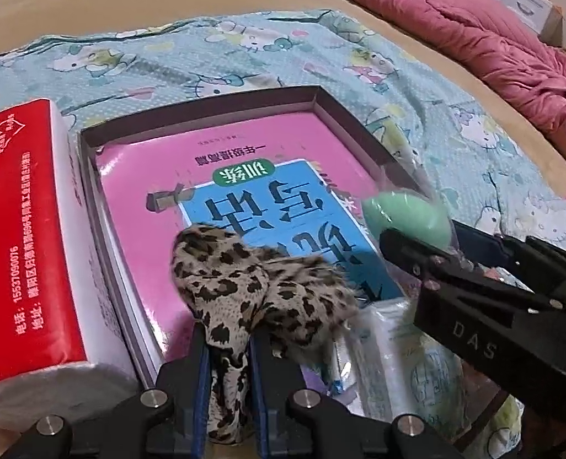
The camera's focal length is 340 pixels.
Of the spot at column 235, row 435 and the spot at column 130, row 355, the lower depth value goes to the spot at column 235, row 435.
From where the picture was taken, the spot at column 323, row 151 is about 291 millimetres away.
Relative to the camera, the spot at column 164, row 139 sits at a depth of 253 millimetres.
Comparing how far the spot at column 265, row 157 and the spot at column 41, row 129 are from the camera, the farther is the spot at column 265, row 157.
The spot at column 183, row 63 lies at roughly 352 millimetres from the camera.
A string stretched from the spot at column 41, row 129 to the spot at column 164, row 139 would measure 115 millimetres.
